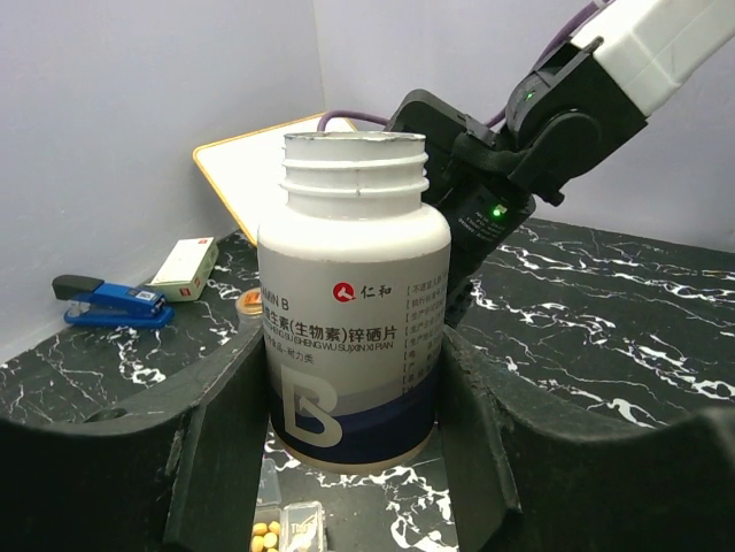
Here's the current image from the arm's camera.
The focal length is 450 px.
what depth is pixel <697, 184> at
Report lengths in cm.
59.7
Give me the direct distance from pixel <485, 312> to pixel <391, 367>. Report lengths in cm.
43.4
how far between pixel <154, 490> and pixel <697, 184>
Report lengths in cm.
73.7
